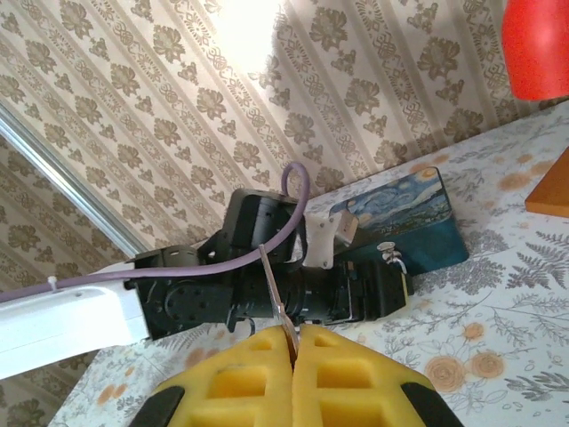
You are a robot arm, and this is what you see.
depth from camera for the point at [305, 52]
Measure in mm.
628 millimeters

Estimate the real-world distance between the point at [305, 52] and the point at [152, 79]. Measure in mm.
332 millimeters

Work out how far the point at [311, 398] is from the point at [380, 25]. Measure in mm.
641 millimeters

